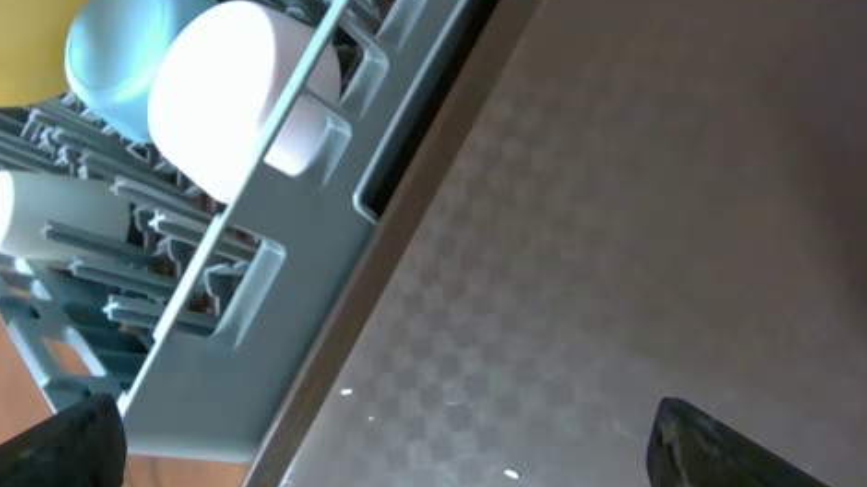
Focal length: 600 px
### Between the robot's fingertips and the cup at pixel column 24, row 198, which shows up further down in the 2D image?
the robot's fingertips

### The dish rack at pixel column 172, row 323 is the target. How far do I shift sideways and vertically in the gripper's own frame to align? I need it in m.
0.096 to the left, then 0.082 down

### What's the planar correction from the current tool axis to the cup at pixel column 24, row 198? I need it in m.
0.241 to the left, then 0.077 down

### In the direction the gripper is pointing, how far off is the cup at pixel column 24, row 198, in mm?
301

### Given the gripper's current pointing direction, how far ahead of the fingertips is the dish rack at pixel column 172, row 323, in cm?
16.0

